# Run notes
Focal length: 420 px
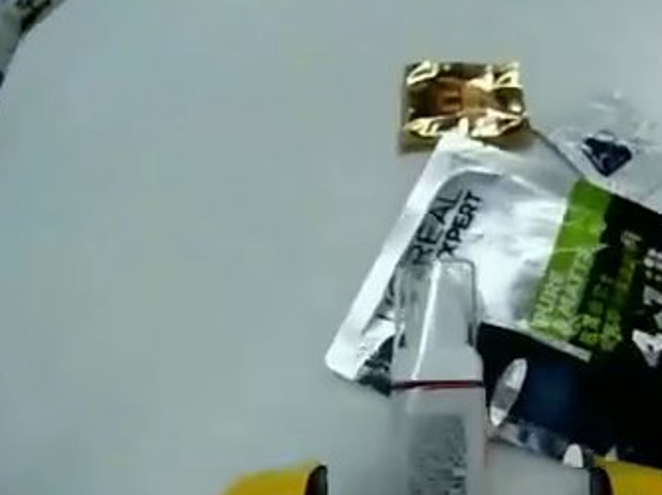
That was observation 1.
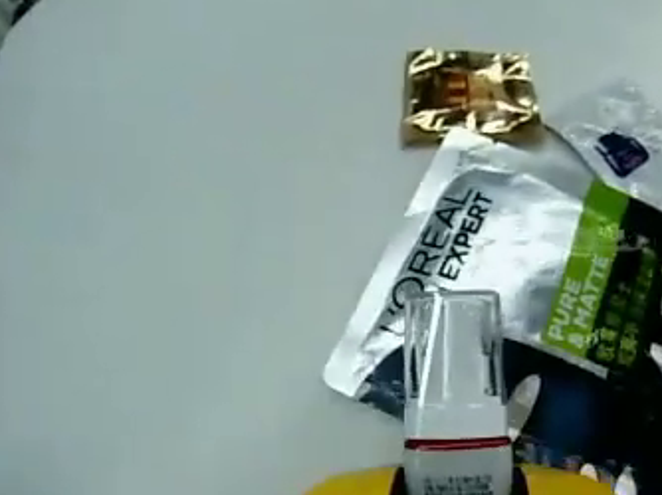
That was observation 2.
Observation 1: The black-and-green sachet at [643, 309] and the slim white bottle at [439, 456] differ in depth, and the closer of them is the slim white bottle.
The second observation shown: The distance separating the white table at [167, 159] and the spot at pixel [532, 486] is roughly 8.5 in.
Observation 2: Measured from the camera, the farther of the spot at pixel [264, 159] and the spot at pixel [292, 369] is the spot at pixel [264, 159].
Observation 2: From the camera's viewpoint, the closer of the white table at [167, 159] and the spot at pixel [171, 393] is the spot at pixel [171, 393].
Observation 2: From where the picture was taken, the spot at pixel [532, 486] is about 3.1 in away.
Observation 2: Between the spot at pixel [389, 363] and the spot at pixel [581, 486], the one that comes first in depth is the spot at pixel [581, 486].
